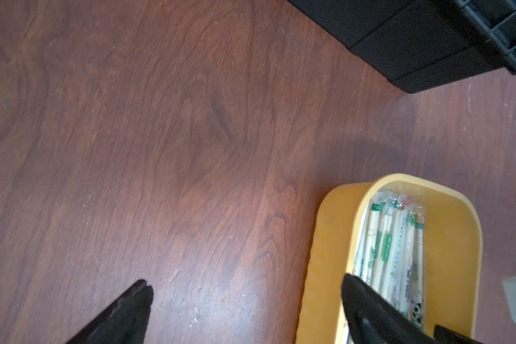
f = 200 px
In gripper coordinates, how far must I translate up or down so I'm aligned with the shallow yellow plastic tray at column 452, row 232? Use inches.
Down 2.6 in.
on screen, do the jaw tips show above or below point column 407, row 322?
Above.
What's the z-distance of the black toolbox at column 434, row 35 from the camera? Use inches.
6.9 in.
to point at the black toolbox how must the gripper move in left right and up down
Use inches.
Right 6.4 in, then up 4.1 in.
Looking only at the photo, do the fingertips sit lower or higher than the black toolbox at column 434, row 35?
Lower.
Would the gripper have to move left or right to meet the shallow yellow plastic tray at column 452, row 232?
Right.
